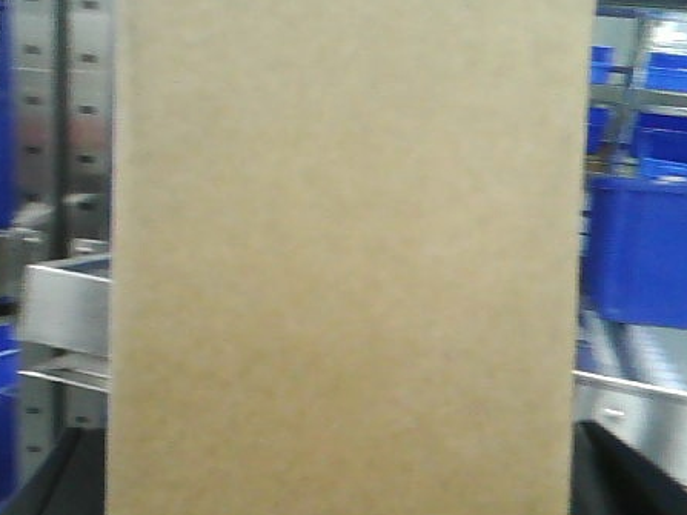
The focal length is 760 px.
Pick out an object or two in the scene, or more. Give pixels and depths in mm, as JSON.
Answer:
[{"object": "cardboard box", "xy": [354, 279], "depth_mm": 71}]

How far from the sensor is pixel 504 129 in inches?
2.79

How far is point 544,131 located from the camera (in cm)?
7.6

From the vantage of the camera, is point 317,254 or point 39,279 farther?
point 39,279

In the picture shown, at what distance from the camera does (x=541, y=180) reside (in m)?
0.08

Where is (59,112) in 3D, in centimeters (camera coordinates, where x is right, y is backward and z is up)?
(-28.3, -75.3, 14.4)

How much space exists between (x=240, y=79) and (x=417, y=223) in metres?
0.02

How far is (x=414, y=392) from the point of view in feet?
0.24

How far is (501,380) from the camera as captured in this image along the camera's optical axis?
75 millimetres

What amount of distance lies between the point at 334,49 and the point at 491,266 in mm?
25

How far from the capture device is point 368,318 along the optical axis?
73 millimetres

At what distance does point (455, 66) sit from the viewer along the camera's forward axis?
6.9cm

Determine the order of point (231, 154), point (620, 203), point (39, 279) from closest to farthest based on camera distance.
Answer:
point (231, 154)
point (39, 279)
point (620, 203)

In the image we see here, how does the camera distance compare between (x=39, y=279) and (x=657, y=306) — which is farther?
(x=657, y=306)

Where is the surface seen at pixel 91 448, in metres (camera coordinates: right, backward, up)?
(-0.032, -0.097, -0.024)

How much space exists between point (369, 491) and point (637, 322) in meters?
0.90

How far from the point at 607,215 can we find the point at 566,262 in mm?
869

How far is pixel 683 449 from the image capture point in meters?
0.57
